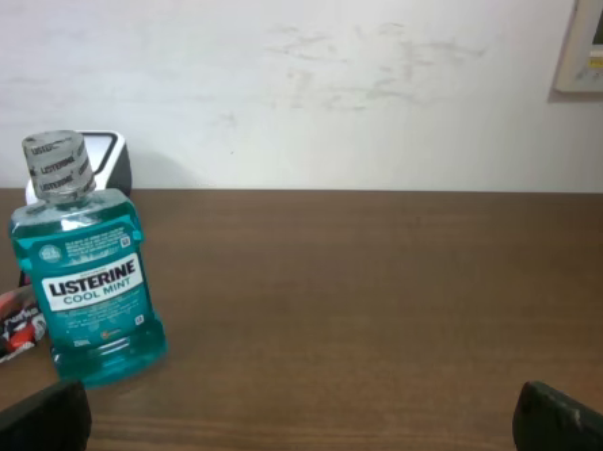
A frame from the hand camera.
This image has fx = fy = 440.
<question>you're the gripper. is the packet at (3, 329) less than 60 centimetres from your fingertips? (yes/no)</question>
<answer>yes</answer>
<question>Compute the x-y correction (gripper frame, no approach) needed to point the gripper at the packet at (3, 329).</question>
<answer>22.4 centimetres to the left, 12.5 centimetres down</answer>
